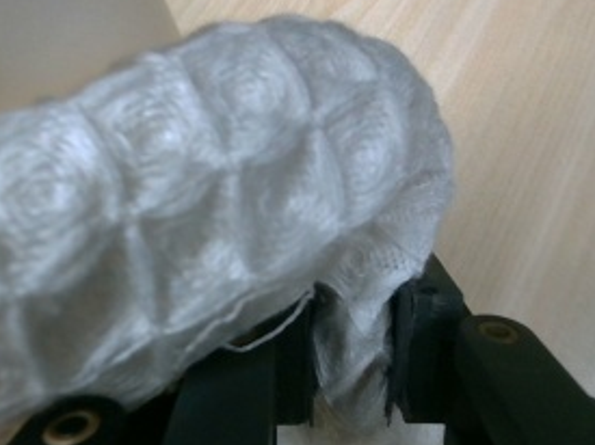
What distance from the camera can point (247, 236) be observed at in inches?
2.54

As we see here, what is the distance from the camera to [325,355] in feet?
0.271

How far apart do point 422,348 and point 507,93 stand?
13.6 cm

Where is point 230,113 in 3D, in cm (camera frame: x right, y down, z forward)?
(-0.9, -1.4, 6.2)

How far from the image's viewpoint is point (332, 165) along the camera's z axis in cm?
6.8

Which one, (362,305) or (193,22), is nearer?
(362,305)

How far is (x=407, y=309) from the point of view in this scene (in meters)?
0.078

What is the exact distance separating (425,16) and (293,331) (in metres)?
0.169

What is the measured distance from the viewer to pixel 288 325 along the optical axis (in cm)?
7.3

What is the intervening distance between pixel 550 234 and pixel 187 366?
0.449 ft

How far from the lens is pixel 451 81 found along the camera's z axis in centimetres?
18.3

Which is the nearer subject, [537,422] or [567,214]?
[537,422]

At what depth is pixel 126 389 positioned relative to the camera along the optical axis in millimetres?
62

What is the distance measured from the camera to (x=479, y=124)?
0.175m

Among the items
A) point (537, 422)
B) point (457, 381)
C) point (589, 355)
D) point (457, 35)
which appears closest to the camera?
point (537, 422)

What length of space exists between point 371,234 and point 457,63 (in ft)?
0.450

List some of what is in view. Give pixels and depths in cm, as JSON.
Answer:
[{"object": "white quilted cloth", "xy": [146, 234], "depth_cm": 6.0}]

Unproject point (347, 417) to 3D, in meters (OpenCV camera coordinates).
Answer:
(0.009, 0.036, 0.085)
